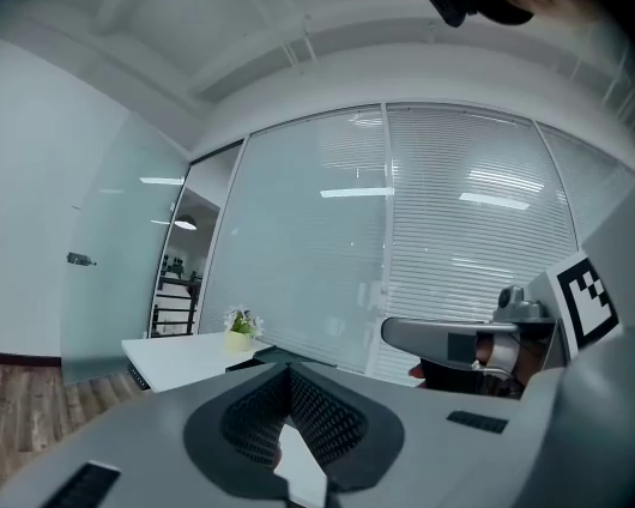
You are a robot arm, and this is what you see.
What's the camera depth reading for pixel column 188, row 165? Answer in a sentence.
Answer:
Pixel column 188, row 165 appears at a camera distance of 1823 mm.
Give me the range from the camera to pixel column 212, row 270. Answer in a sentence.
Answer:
In this image, the depth of pixel column 212, row 270 is roughly 1166 mm.
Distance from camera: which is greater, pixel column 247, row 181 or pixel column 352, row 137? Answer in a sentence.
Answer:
Of pixel column 247, row 181 and pixel column 352, row 137, the camera is farther from pixel column 247, row 181.
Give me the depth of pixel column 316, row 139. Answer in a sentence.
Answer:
Pixel column 316, row 139 sits 1189 mm from the camera.
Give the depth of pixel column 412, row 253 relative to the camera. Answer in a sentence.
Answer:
Along the camera's viewing axis, pixel column 412, row 253 is 809 mm out.
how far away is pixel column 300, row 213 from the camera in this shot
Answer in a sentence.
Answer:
The estimated depth of pixel column 300, row 213 from the camera is 1054 mm.
